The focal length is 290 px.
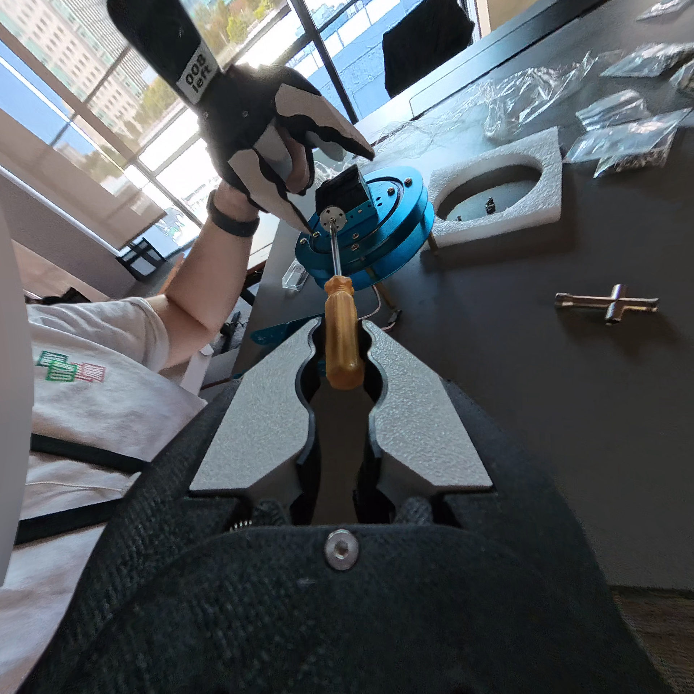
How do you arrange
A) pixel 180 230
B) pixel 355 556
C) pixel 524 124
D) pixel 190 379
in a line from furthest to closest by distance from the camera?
pixel 180 230, pixel 190 379, pixel 524 124, pixel 355 556

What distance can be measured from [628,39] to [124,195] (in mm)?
4862

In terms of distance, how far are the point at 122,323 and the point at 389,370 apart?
39.5 centimetres

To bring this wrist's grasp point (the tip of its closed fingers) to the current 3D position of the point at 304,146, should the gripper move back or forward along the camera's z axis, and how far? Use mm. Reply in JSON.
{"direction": "forward", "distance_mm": 141}

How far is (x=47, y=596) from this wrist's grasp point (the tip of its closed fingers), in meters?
0.248

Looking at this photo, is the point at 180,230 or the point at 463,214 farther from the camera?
the point at 180,230

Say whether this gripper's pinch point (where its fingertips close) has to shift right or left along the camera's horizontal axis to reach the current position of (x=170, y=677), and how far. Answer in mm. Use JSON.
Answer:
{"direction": "left", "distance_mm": 21}

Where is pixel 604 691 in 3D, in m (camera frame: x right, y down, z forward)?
(0.033, 0.044, 0.037)

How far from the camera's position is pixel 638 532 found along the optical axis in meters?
0.123

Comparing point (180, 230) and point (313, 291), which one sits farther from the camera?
point (180, 230)

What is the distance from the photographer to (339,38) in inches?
102.91

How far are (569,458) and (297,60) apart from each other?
12.476 ft

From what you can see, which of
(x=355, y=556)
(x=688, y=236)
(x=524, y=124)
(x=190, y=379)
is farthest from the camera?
(x=190, y=379)

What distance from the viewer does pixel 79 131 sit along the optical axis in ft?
10.370

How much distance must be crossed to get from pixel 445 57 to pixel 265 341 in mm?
2751

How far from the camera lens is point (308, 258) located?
0.249 metres

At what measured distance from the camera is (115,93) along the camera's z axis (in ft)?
9.613

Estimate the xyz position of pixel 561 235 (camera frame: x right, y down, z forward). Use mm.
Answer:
(161, -83, 218)

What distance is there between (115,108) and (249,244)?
4.177 metres

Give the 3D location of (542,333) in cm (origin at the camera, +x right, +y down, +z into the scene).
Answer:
(12.6, -0.9, 18.7)

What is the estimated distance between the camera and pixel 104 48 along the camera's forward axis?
267.1 centimetres

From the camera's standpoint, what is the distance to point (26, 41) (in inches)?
102.94

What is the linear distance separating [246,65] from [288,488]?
1.111ft

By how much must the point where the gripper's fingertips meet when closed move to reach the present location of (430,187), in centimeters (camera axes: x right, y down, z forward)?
(9.3, -16.1, 16.5)

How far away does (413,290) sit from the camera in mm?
268

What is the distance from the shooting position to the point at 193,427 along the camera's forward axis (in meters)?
0.078
